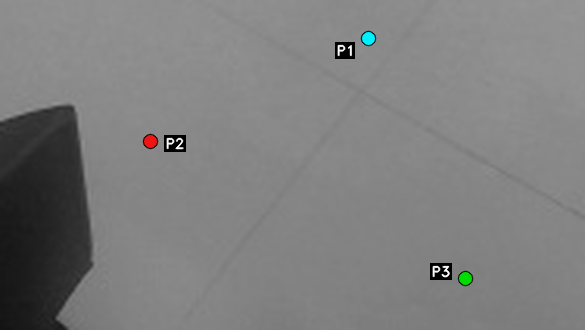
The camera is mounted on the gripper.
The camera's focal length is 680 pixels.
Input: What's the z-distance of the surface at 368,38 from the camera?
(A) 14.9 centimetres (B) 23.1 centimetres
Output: (B) 23.1 centimetres
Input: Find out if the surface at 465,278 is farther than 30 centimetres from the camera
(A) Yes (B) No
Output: (B) No
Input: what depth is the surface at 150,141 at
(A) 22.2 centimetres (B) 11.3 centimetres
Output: (A) 22.2 centimetres
